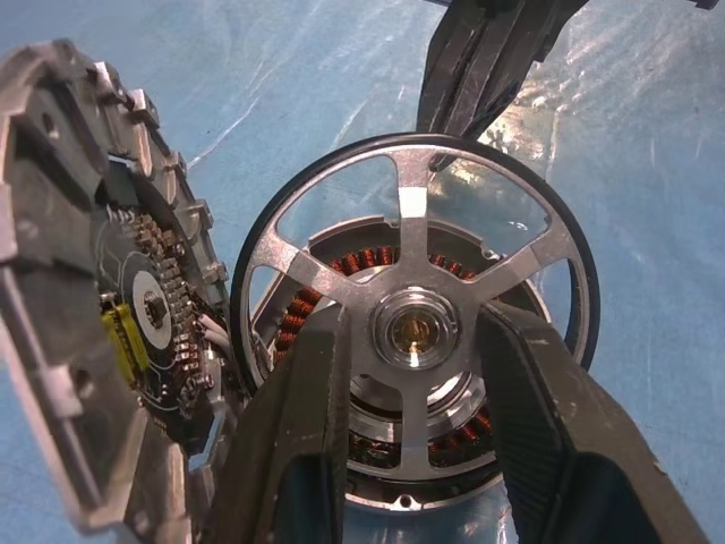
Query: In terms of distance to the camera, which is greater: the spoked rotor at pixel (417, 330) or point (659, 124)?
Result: point (659, 124)
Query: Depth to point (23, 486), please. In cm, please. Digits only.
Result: 15
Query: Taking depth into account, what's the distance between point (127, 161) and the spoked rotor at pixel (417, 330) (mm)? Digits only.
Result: 70
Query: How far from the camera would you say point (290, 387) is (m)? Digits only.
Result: 0.07
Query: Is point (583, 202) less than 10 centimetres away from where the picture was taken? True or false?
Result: false
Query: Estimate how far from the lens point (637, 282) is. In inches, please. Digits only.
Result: 7
